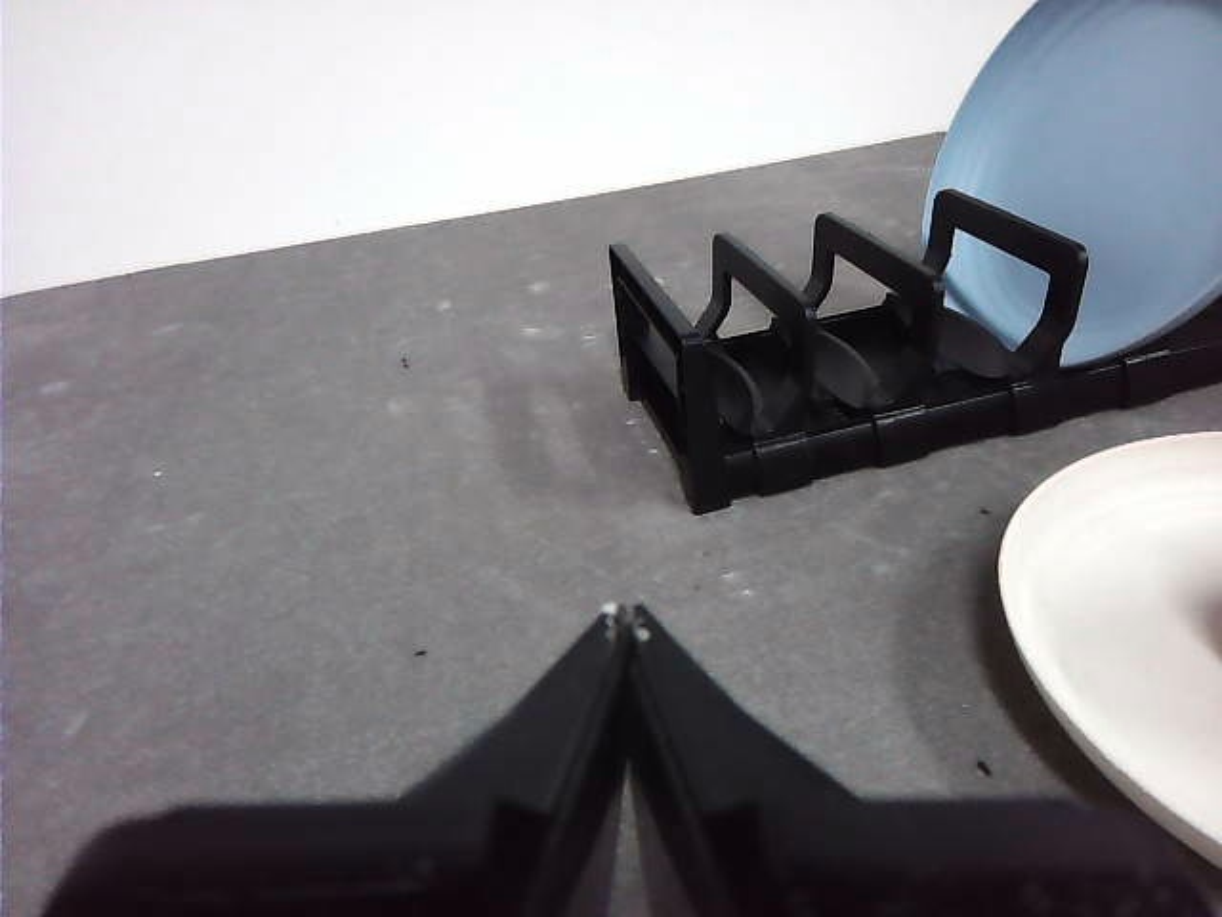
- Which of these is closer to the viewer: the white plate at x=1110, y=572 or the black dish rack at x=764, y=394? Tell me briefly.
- The white plate, I think.
